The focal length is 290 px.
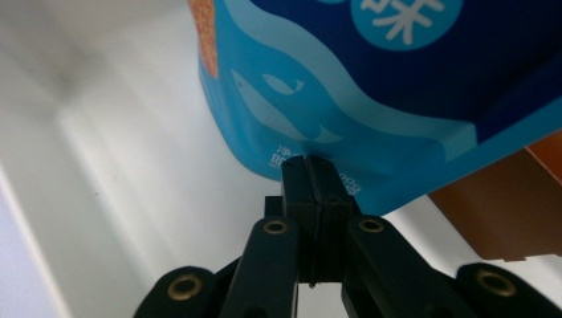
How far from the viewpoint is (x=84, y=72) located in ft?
0.484

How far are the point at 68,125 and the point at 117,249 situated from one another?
0.065 metres

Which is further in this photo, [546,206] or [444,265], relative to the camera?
[444,265]

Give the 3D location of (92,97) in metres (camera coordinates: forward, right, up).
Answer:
(0.144, -0.095, 0.031)

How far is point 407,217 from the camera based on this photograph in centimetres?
14.7

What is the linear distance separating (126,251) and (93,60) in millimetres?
102

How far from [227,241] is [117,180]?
57 mm

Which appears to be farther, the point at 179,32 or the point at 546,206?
the point at 179,32

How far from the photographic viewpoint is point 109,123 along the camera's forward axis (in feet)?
0.461

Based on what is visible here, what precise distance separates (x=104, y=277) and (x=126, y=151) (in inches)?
2.19

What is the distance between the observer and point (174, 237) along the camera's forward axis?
125 millimetres

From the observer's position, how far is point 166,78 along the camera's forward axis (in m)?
0.155

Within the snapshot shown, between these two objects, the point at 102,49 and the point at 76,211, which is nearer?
the point at 76,211

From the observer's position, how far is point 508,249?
0.410 ft

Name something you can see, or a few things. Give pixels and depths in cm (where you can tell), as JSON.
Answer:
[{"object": "brown box", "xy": [491, 206], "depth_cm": 11.9}, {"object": "bag", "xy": [371, 80]}]

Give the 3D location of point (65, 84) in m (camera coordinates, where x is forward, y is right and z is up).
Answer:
(0.140, -0.105, 0.037)

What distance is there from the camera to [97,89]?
5.75 inches

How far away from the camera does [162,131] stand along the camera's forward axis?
0.471ft
